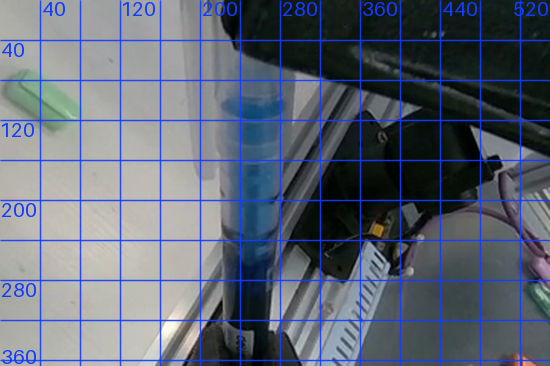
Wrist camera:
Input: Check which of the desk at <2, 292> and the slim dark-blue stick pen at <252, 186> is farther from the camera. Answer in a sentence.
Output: Of the desk at <2, 292> and the slim dark-blue stick pen at <252, 186>, the camera is farther from the desk.
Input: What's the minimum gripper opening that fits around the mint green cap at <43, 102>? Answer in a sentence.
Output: The true width of the mint green cap at <43, 102> is 1.0 in.
